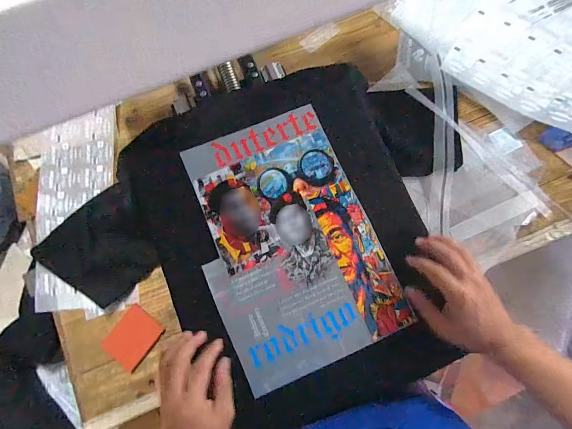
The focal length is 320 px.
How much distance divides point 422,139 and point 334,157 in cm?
24.9

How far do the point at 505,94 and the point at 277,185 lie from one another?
1.588 ft

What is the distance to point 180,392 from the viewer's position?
15.00 inches

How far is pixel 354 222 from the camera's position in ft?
1.622

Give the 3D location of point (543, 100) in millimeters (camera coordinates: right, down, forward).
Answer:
(479, -212, 595)

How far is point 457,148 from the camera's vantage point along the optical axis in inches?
25.27

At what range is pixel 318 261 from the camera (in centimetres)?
48.5

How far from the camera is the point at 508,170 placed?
2.146ft

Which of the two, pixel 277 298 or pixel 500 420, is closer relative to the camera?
pixel 277 298

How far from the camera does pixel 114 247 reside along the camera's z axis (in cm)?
62.3

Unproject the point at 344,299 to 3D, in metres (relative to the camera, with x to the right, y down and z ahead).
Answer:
(0.087, 0.126, 0.475)

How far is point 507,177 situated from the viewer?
25.65 inches

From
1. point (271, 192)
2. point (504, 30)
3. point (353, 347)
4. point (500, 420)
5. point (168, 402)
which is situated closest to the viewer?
point (168, 402)

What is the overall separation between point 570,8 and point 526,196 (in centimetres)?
36.4

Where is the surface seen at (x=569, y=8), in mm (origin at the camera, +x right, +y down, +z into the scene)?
(542, -394, 611)

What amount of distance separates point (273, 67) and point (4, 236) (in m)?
0.706

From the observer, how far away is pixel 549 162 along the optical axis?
664 millimetres

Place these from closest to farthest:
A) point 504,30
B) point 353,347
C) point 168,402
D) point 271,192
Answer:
point 168,402 → point 353,347 → point 271,192 → point 504,30

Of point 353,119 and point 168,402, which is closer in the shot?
point 168,402

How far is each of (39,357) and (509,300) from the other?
126.3 cm

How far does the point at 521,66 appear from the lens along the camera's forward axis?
1.977ft

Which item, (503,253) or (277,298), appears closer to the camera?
(277,298)

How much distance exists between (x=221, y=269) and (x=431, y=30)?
0.594 m
